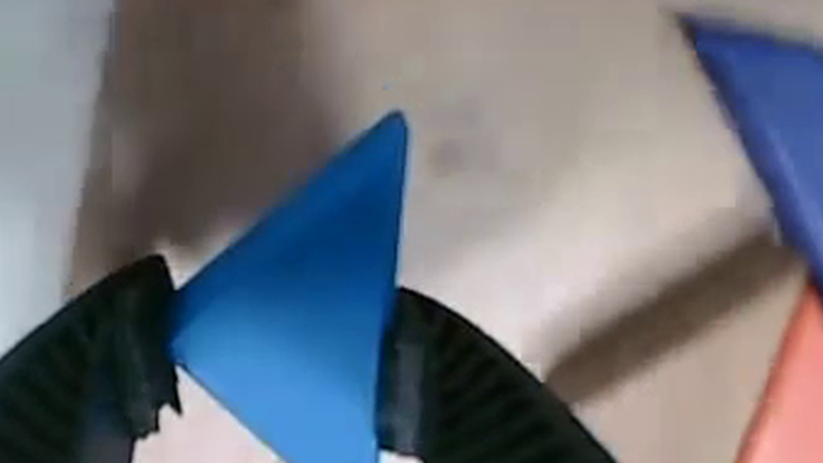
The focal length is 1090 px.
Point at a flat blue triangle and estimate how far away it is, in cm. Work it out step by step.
Position in the image: (303, 330)
Opposite edges: (173, 303), (391, 323)
Span in the image = √((391 - 173)² + (323 - 303)²) = 219 px
Actual span ≈ 2.3 cm
Depth = focal length × actual span / span in the image = 1090 × 2.3 / 219 = 11.4 cm
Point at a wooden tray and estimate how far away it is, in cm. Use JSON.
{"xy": [247, 32], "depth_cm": 11.9}
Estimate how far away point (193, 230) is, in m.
0.128
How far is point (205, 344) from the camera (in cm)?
11.3
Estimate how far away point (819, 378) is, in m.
0.138
